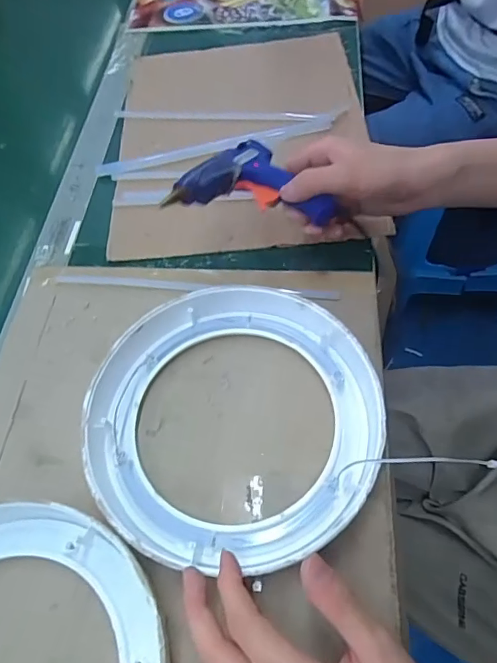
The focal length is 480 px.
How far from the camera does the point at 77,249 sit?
487mm

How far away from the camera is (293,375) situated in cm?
39.4

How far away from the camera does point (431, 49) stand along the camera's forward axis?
877 millimetres

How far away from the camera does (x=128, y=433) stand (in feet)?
1.198

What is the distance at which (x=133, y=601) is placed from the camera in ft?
1.043

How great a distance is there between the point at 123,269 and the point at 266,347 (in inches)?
6.42

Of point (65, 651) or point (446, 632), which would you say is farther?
point (446, 632)

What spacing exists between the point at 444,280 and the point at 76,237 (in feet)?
3.015

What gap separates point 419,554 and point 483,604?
0.063 metres

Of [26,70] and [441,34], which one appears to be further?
[26,70]

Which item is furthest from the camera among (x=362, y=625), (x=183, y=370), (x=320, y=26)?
(x=320, y=26)

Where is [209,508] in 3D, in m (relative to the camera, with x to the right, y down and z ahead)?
(-0.028, 0.127, 0.345)

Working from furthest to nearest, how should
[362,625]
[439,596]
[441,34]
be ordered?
[441,34] > [439,596] > [362,625]

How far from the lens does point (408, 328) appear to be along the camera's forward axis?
128.3cm

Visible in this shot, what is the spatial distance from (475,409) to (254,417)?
7.97 inches

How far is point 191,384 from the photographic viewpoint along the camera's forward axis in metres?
0.396

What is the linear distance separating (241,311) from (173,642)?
245mm

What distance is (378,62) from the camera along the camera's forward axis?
97.1cm

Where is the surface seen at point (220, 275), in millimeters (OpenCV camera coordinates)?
(-26, -53, 453)

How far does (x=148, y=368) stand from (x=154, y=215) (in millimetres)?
169

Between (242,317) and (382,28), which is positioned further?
(382,28)

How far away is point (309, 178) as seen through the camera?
387mm

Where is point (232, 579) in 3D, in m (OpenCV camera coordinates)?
(-0.009, 0.140, 0.271)
